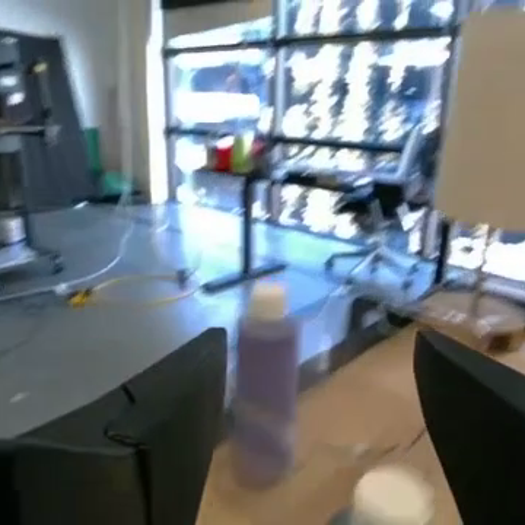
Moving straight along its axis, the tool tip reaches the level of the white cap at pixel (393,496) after 3.8 cm.
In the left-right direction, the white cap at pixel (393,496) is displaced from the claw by 3.3 cm right.
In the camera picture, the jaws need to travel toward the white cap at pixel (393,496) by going down.
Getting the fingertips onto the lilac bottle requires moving 1.8 cm left, 13.2 cm down and 20.5 cm forward.
